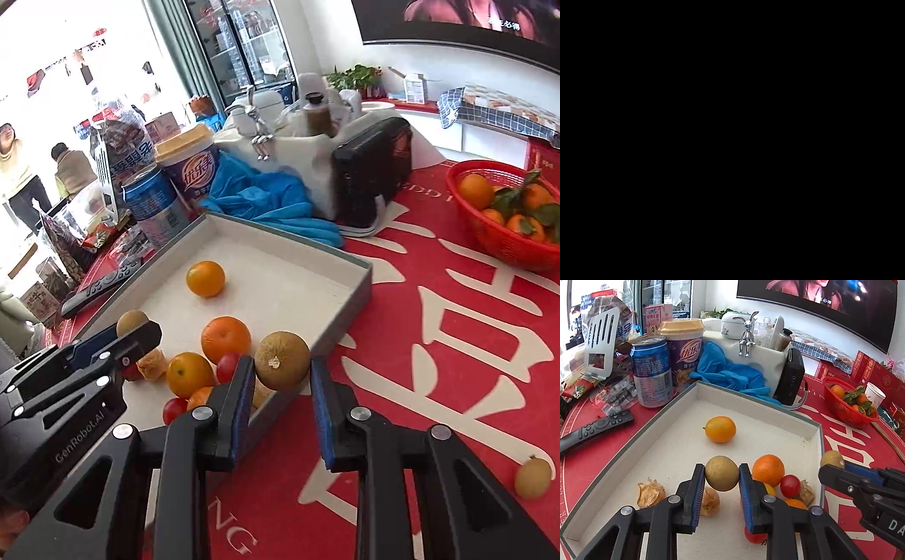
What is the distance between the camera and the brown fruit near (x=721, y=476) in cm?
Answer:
10.2 cm
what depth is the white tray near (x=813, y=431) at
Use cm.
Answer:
22.0 cm
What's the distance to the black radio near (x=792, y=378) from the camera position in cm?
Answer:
25.9 cm
